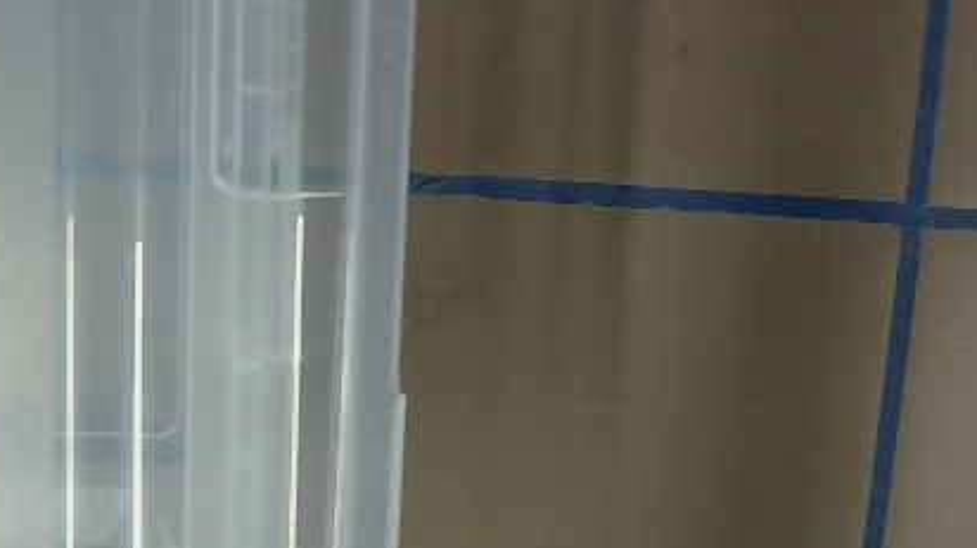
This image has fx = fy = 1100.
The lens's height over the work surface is 49.2 centimeters.
